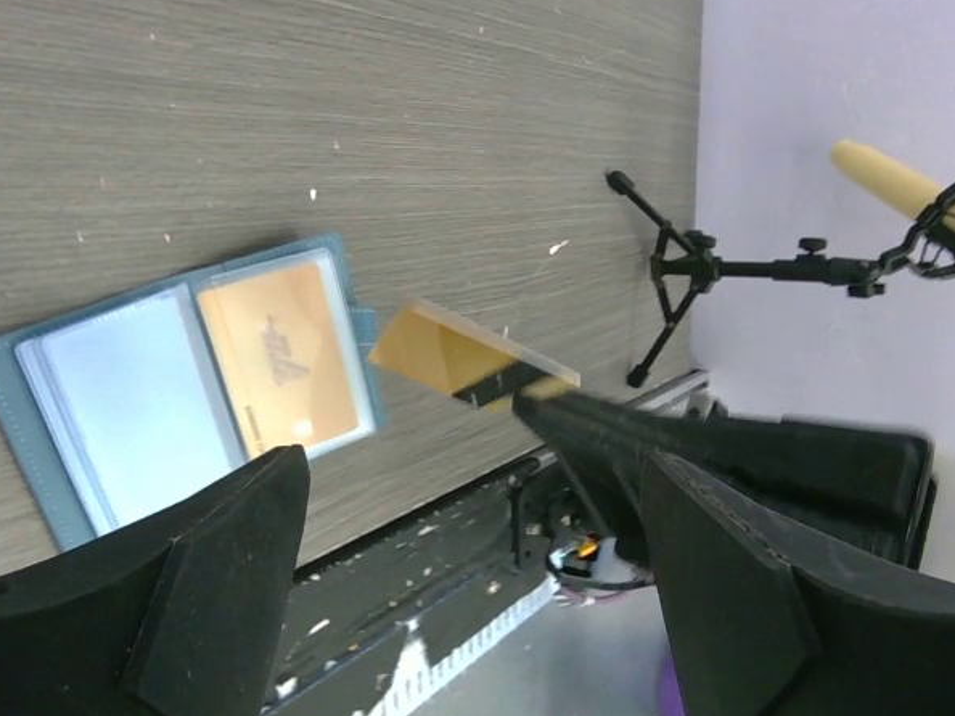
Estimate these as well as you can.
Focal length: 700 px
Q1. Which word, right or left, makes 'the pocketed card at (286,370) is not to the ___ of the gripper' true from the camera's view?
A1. Right.

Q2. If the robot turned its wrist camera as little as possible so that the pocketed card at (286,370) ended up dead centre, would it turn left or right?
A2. Left.

